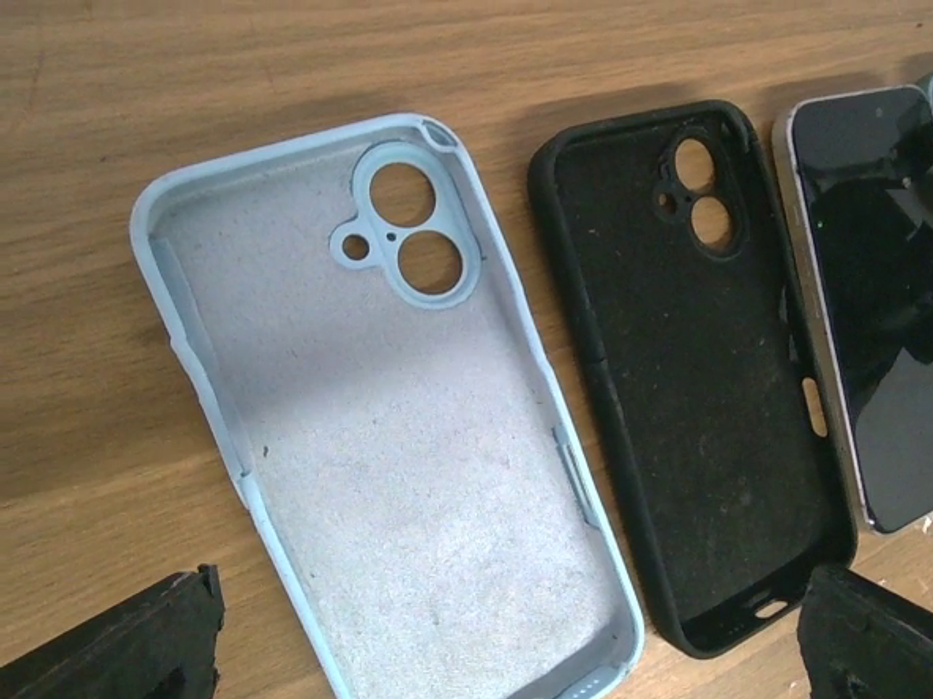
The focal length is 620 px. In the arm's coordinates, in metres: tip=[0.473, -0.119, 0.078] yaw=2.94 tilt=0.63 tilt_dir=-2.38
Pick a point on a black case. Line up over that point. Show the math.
Black case: at (692, 346)
Going straight down, the gripper lands at: (414, 541)
Offset right in the image ~ 0.082 m
Offset up in the image ~ 0.049 m
Image right, in the arm's axes = (cos(yaw), sin(yaw)) = (cos(2.94), sin(2.94)) = (-0.980, 0.200)
Image up, in the arm's axes = (-sin(yaw), cos(yaw)) = (-0.200, -0.980)
Move = offset right * image right + offset up * image up = 0.082 * (-0.980, 0.200) + 0.049 * (-0.200, -0.980) = (-0.090, -0.032) m
Target = tip + move = (0.473, -0.119) + (-0.090, -0.032) = (0.383, -0.151) m
Length of the move = sqrt((-0.090)**2 + (-0.032)**2) = 0.096 m
Lined up before the move (within 0.02 m)? 0.096 >= 0.02, so no
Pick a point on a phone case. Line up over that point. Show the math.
Phone case: at (390, 425)
Going straight down, the gripper lands at: (414, 541)
Offset right in the image ~ -0.006 m
Offset up in the image ~ 0.027 m
Image right, in the arm's axes = (cos(yaw), sin(yaw)) = (cos(2.94), sin(2.94)) = (-0.980, 0.200)
Image up, in the arm's axes = (-sin(yaw), cos(yaw)) = (-0.200, -0.980)
Move = offset right * image right + offset up * image up = -0.006 * (-0.980, 0.200) + 0.027 * (-0.200, -0.980) = (0.000, -0.028) m
Target = tip + move = (0.473, -0.119) + (0.000, -0.028) = (0.473, -0.147) m
Length of the move = sqrt(0.000**2 + (-0.028)**2) = 0.028 m
Lined up before the move (within 0.02 m)? 0.028 >= 0.02, so no
